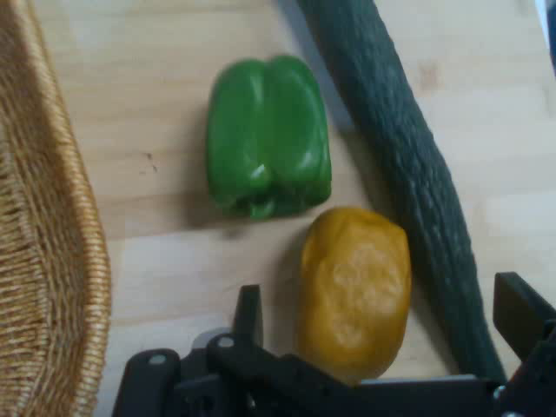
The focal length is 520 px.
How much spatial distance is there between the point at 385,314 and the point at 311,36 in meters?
0.173

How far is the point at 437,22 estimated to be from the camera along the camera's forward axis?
32.6 cm

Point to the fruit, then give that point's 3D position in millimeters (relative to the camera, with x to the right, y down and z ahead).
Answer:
[354, 290], at (33, 37, 232)

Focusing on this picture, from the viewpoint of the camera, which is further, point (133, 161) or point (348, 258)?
point (133, 161)

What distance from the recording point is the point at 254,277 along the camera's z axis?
284 millimetres

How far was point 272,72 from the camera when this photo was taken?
251 mm

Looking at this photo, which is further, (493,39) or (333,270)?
(493,39)

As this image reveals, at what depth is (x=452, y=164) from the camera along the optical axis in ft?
0.990

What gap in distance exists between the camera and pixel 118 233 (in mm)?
283

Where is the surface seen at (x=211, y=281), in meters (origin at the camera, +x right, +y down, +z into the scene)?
(-0.036, 0.040, 0.282)

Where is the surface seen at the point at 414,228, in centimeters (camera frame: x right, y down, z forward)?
(7.0, 1.1, 27.2)

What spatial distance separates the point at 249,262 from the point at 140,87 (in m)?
0.118

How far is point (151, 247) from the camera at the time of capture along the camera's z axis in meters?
0.283

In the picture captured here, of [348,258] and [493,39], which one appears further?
[493,39]

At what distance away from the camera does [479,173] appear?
30.1 cm

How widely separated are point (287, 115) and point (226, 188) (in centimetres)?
4.4

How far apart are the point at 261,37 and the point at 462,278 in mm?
179

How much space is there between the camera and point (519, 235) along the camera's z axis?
0.299 meters
